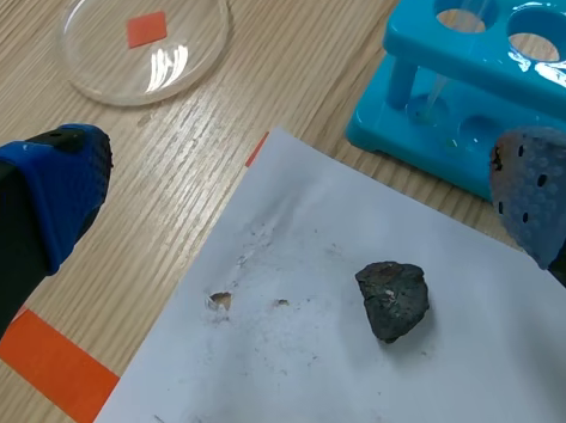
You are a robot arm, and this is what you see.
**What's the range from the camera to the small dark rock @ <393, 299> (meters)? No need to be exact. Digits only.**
0.16

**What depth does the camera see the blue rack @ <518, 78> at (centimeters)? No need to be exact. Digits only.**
13

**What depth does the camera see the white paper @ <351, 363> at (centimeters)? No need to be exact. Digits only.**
17

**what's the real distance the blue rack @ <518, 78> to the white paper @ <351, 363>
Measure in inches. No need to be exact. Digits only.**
4

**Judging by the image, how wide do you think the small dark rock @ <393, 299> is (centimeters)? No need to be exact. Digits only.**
2

